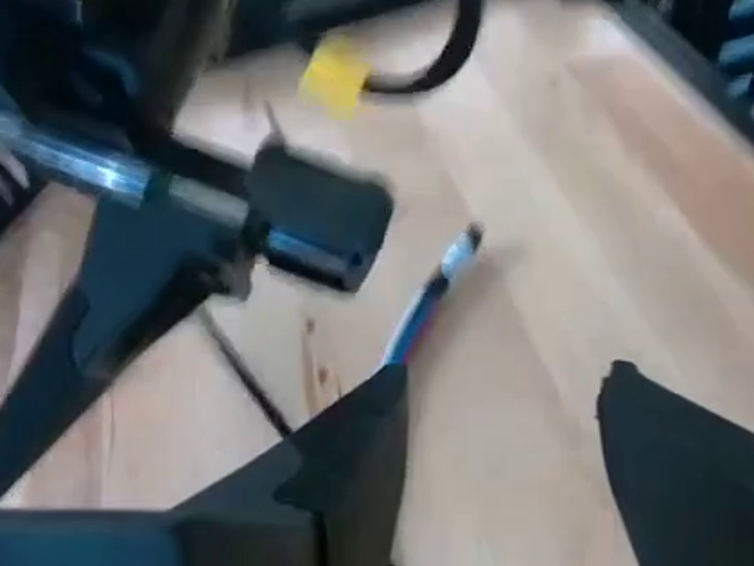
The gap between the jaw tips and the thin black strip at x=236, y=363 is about 168 millimeters.
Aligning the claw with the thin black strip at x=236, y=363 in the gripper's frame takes 99 millimeters to the left and 57 millimeters down.
